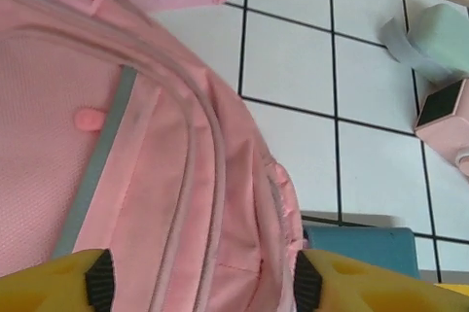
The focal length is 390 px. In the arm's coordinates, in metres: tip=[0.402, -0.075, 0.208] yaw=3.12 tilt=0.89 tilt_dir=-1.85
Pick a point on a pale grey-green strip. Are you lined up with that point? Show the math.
Pale grey-green strip: pixel (75, 218)
Spot straight below the gripper: (130, 277)
Gap right in the image ~ -0.033 m
Gap up in the image ~ 0.030 m
Image right, in the arm's axes = (cos(yaw), sin(yaw)) = (cos(3.12), sin(3.12)) = (-1.000, 0.022)
Image up, in the arm's axes = (-sin(yaw), cos(yaw)) = (-0.022, -1.000)
Move = gap right * image right + gap up * image up = -0.033 * (-1.000, 0.022) + 0.030 * (-0.022, -1.000) = (0.032, -0.031) m
Goal = tip + move = (0.402, -0.075) + (0.032, -0.031) = (0.434, -0.106) m
Length of the move = sqrt(0.032**2 + (-0.031)**2) = 0.045 m
Lined up (within 0.02 m)? 0.045 >= 0.02, so no
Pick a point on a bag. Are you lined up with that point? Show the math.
Bag: pixel (57, 127)
Spot straight below the gripper: (130, 277)
Gap right in the image ~ -0.049 m
Gap up in the image ~ 0.082 m
Image right, in the arm's axes = (cos(yaw), sin(yaw)) = (cos(3.12), sin(3.12)) = (-1.000, 0.022)
Image up, in the arm's axes = (-sin(yaw), cos(yaw)) = (-0.022, -1.000)
Move = gap right * image right + gap up * image up = -0.049 * (-1.000, 0.022) + 0.082 * (-0.022, -1.000) = (0.047, -0.083) m
Goal = tip + move = (0.402, -0.075) + (0.047, -0.083) = (0.449, -0.158) m
Length of the move = sqrt(0.047**2 + (-0.083)**2) = 0.095 m
Lined up (within 0.02 m)? 0.095 >= 0.02, so no
